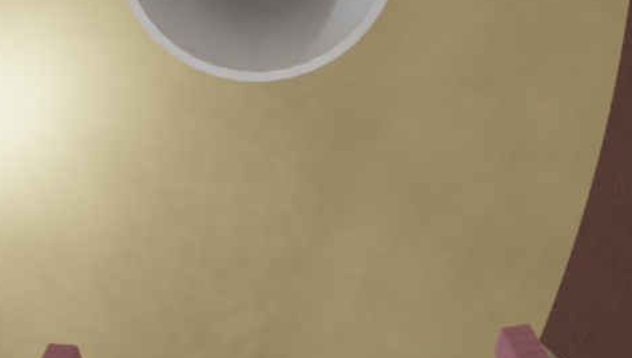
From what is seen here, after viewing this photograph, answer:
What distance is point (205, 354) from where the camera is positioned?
350mm

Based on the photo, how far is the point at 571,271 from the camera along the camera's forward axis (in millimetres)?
1347

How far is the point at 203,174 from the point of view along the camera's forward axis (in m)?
0.294

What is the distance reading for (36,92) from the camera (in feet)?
0.871

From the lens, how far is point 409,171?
0.304 metres

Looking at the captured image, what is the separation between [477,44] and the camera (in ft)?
0.905

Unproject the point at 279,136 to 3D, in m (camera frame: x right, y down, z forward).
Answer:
(-0.020, -0.023, 0.289)

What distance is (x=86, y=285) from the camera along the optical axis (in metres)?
0.320

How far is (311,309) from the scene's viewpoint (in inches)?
13.37

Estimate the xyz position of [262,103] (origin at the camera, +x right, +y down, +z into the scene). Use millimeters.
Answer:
(-28, -40, 280)

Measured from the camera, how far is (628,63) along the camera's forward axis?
1.110 m

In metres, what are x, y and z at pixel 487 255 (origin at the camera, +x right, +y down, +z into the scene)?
(0.112, 0.051, 0.334)
